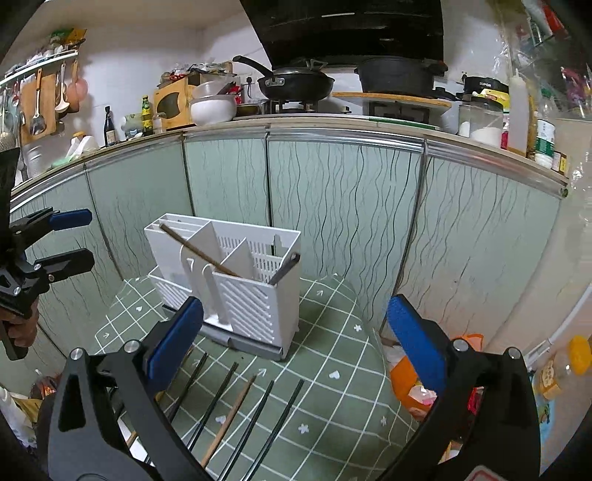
Measured from the camera, point (x=372, y=362) is thirty centimetres away.
distance from point (x=245, y=407) to point (x=282, y=384) is roughly seven centimetres
Measured from the camera, point (x=245, y=387) is twenty-seven centimetres away.
Between point (x=245, y=387) and point (x=458, y=310), the distance is sixty-three centimetres.
The direct distance between point (x=130, y=217) and point (x=372, y=362) works out to ninety-one centimetres.
Of point (x=245, y=407) and point (x=362, y=362), the more distant from the viewpoint is point (x=362, y=362).
Between point (x=458, y=310) and point (x=282, y=384), the one closer to the camera is point (x=282, y=384).
Seen from the camera, point (x=130, y=217) lies at a depth of seventy-two centimetres.
